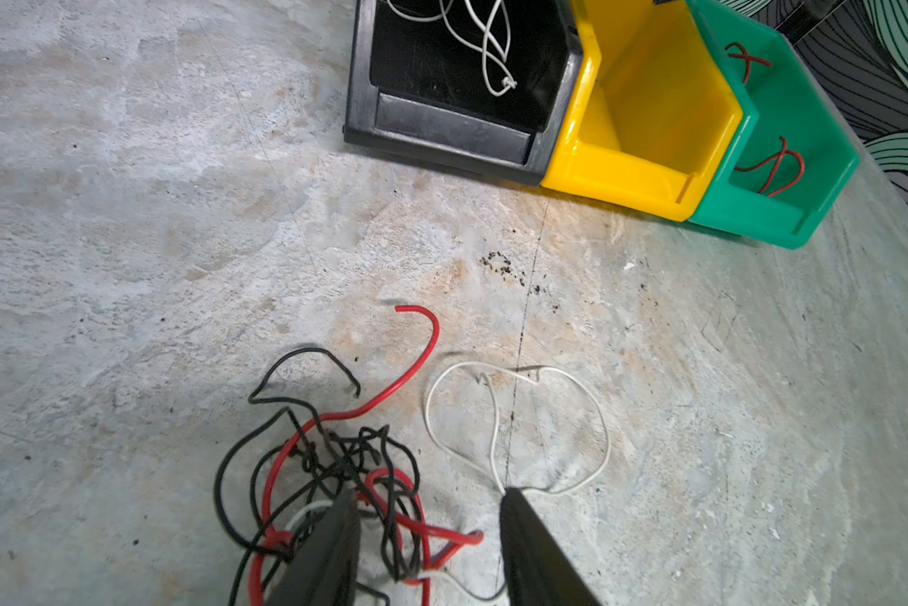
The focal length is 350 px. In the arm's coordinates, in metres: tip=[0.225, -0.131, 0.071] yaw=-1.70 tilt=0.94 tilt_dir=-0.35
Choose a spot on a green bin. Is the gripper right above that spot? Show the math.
Green bin: pixel (782, 217)
Where the gripper would land: (383, 497)
Error right in the image ≈ 0.292 m
Error up in the image ≈ 0.174 m
Image right, in the arm's axes = (cos(yaw), sin(yaw)) = (cos(-1.70), sin(-1.70)) = (-0.129, -0.992)
Image up, in the arm's axes = (-sin(yaw), cos(yaw)) = (0.992, -0.129)
Move = error right × image right + error up × image up = 0.292 × (-0.129, -0.992) + 0.174 × (0.992, -0.129) = (0.135, -0.312) m
Target = tip + move = (0.225, -0.131) + (0.135, -0.312) = (0.360, -0.443) m
Length of the move = √(0.135² + (-0.312)²) = 0.340 m
Lined up (within 0.02 m)? 0.340 ≥ 0.02, so no
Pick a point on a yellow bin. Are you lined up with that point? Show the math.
Yellow bin: pixel (625, 177)
Where the gripper would land: (383, 497)
Error right in the image ≈ 0.143 m
Error up in the image ≈ 0.170 m
Image right, in the arm's axes = (cos(yaw), sin(yaw)) = (cos(-1.70), sin(-1.70)) = (-0.129, -0.992)
Image up, in the arm's axes = (-sin(yaw), cos(yaw)) = (0.992, -0.129)
Move = error right × image right + error up × image up = 0.143 × (-0.129, -0.992) + 0.170 × (0.992, -0.129) = (0.150, -0.164) m
Target = tip + move = (0.225, -0.131) + (0.150, -0.164) = (0.375, -0.295) m
Length of the move = √(0.150² + (-0.164)²) = 0.222 m
Lined up (within 0.02 m)? 0.222 ≥ 0.02, so no
